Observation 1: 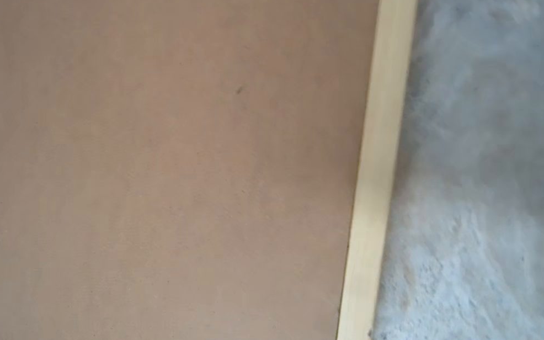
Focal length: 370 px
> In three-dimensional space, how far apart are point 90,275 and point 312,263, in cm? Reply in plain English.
I'd say 16.2cm.
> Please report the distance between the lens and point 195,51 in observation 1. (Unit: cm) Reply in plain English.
About 21.8cm.
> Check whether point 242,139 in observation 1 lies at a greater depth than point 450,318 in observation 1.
yep
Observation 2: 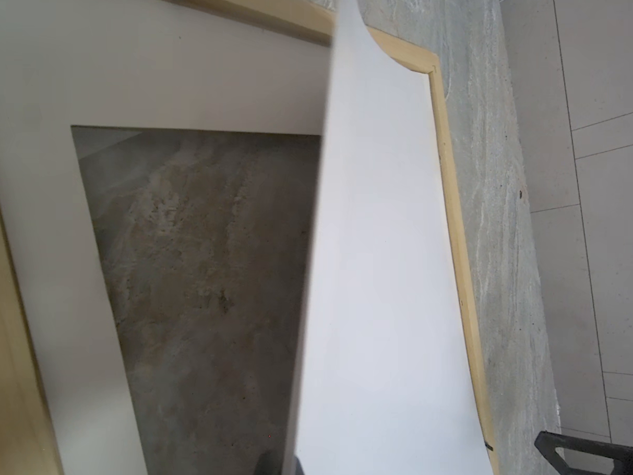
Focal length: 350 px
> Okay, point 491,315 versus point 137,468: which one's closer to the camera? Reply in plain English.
point 137,468
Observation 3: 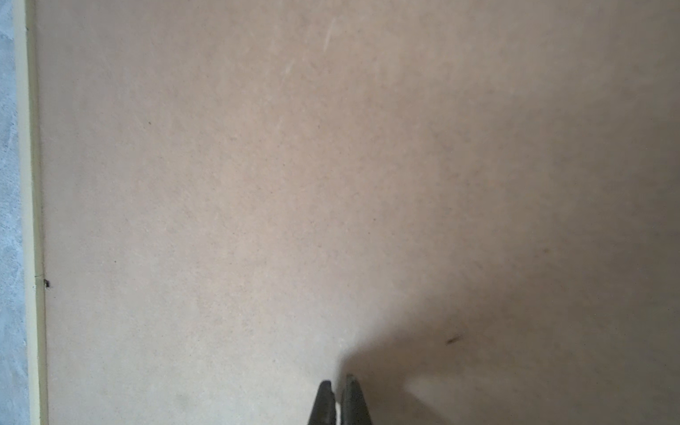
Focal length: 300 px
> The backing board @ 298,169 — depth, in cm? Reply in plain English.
The backing board @ 298,169 sits about 10.7cm away.
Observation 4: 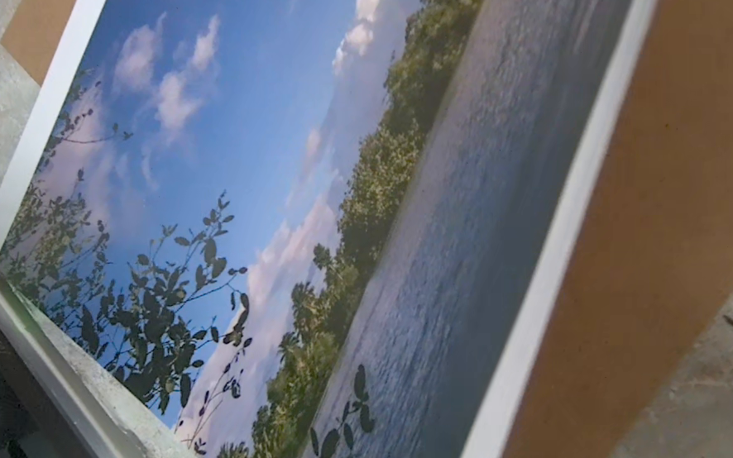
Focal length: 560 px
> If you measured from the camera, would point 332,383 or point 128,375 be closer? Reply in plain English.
The nearer one is point 332,383.
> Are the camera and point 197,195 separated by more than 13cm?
yep
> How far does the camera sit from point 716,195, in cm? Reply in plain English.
The depth is 13.4cm.
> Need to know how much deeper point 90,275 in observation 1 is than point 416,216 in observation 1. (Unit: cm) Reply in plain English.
Approximately 7.6cm.
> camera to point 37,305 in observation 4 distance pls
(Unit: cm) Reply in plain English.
I'd estimate 24.9cm.
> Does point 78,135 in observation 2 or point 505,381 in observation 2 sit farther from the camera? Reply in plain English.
Point 505,381 in observation 2 is farther.
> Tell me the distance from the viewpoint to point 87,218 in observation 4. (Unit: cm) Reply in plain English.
Somewhere near 23.8cm.
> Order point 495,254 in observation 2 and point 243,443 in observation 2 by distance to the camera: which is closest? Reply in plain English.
The closer one is point 243,443 in observation 2.
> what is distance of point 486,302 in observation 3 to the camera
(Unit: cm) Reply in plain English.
The camera is 8.3cm from point 486,302 in observation 3.
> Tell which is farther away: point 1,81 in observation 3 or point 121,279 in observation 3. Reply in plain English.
Point 1,81 in observation 3 is deeper.
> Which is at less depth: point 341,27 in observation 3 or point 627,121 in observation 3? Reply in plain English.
Point 627,121 in observation 3 is closer.
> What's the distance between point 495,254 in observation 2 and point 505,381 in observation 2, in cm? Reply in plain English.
approx 13.4cm
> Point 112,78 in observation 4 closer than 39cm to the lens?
yep
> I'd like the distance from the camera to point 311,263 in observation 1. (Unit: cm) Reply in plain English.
19.4cm.
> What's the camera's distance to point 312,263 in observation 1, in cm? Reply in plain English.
Looks like 19.4cm.
